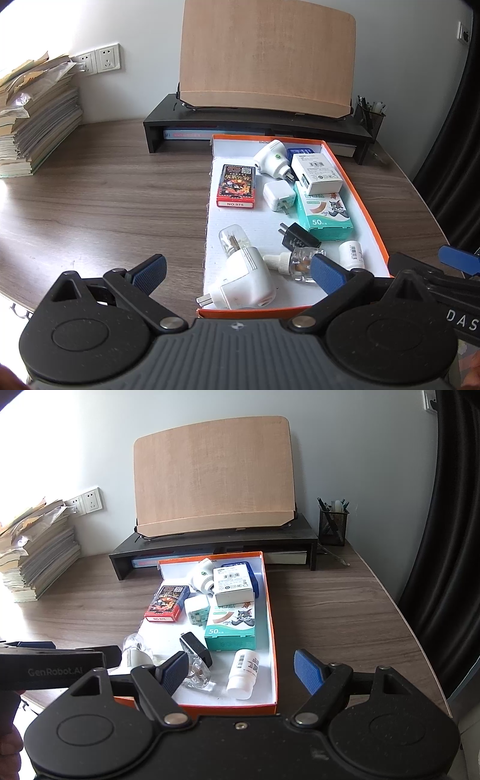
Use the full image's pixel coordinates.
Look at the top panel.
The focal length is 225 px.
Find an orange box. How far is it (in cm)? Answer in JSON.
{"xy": [367, 218], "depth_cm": 27.9}
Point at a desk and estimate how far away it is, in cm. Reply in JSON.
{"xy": [105, 195], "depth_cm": 35.4}
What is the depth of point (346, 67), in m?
0.393
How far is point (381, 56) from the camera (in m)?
0.444
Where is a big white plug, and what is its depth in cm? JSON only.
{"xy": [243, 282], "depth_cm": 20.8}
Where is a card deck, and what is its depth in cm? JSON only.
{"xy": [237, 186], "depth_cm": 35.1}
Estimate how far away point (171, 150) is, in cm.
46.4
